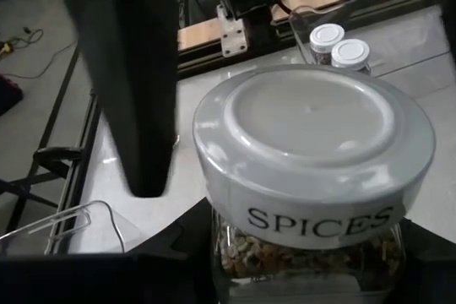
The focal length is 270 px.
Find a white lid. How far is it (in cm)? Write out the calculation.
Position in the image: (326, 35)
Endpoints: (310, 38), (342, 38)
Size in pixels = 342 - 310 = 32 px
Actual size ≈ 4.2 cm
Depth = focal length · actual size / size in pixels = 270 · 4.2 / 32 = 35.4 cm
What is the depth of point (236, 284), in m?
0.06
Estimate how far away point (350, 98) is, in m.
0.06
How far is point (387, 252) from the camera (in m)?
0.06
